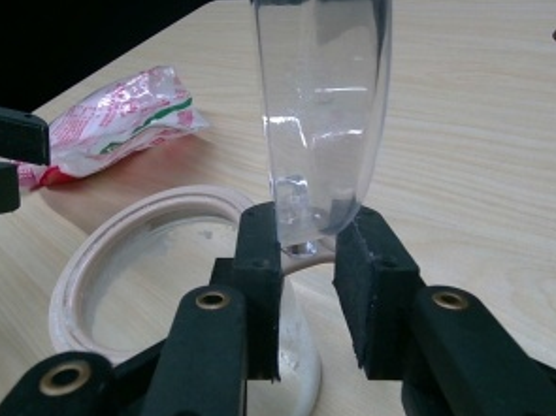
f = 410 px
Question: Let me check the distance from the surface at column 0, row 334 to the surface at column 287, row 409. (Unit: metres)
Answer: About 0.202m.

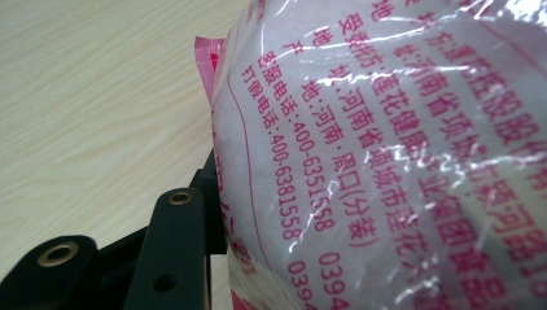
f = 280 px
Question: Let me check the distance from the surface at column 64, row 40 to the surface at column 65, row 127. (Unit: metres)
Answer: About 0.111m.

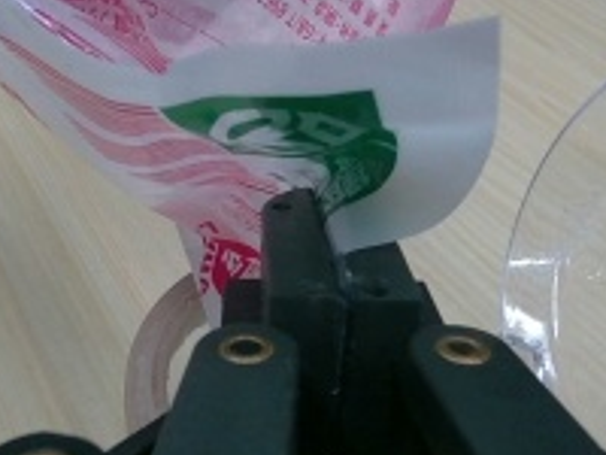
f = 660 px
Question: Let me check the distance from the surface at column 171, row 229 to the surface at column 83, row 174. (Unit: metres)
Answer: About 0.058m.

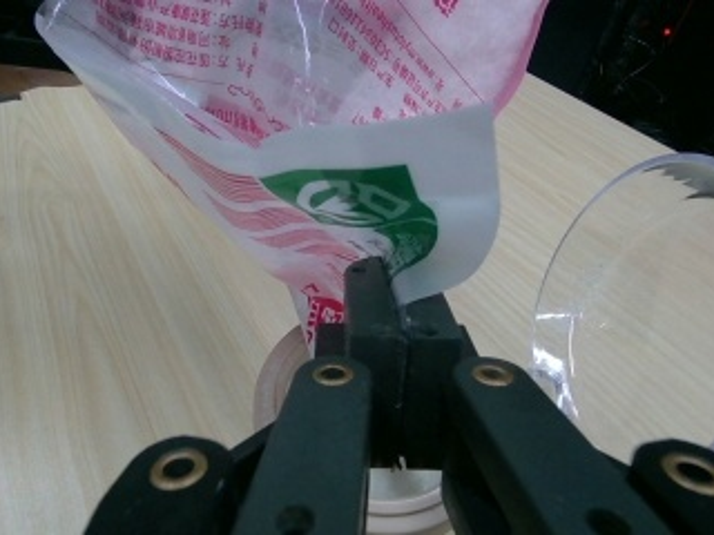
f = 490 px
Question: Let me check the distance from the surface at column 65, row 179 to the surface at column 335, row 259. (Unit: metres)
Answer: About 0.331m.

